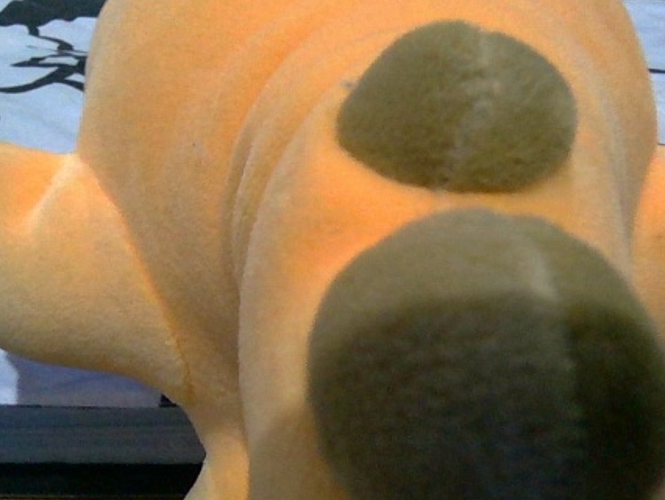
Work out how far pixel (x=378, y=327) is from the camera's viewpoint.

5.3 centimeters.

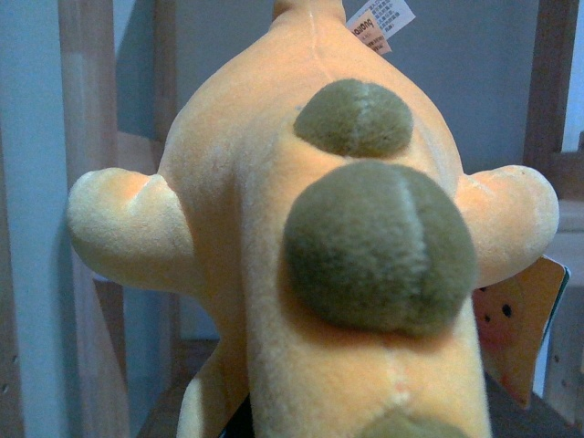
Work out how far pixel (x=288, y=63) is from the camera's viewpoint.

12.0 centimeters.

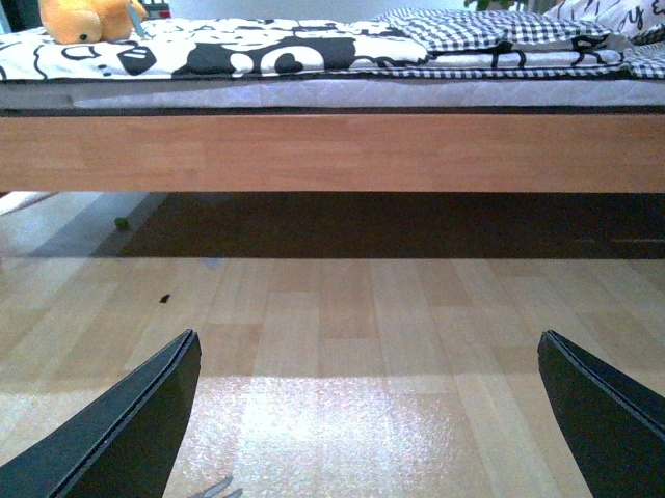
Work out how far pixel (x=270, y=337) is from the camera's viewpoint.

88.6 centimeters.

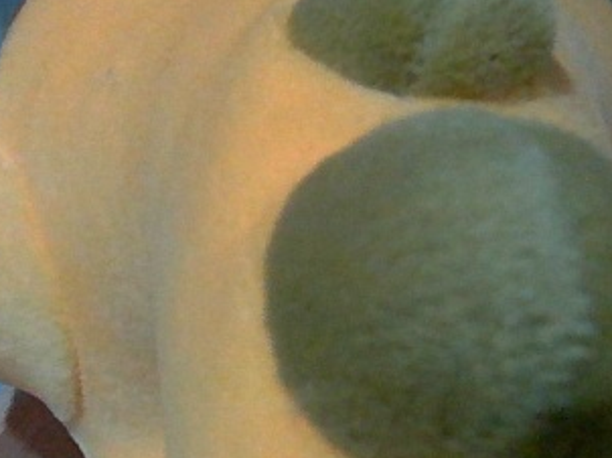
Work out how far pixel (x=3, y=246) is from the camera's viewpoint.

10.6 centimeters.

